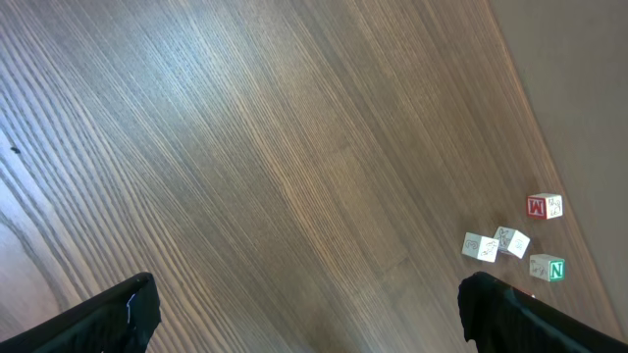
> Does reaching the tree cube near (481,246) mean moving the hand left or right?
right
> How far is the tree cube near (481,246) in front of your fingers, counting only the gripper's forward direction?
about 25.8 cm
